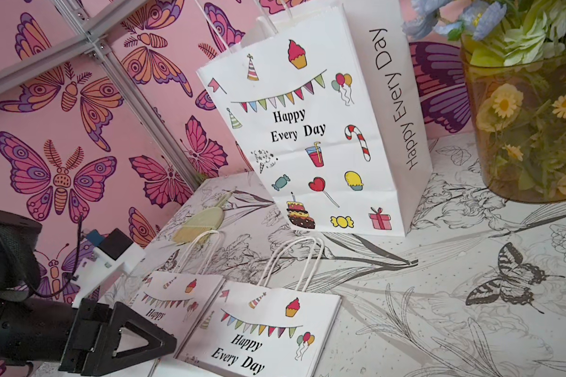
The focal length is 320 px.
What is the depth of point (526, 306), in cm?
31.0
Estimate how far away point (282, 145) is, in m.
0.43
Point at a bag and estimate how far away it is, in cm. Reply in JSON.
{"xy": [292, 89], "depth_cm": 36.6}
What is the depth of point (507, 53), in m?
0.33
